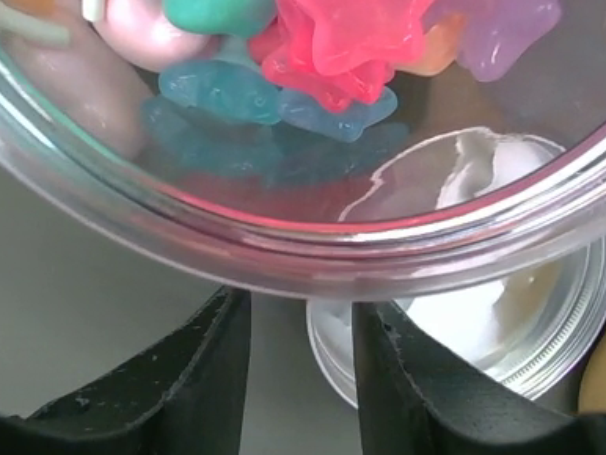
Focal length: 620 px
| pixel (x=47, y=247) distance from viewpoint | 147 millimetres |
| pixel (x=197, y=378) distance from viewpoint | 91 millimetres |
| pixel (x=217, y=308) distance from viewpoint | 129 millimetres |
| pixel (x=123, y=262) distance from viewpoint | 151 millimetres |
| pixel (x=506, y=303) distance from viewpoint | 176 millimetres |
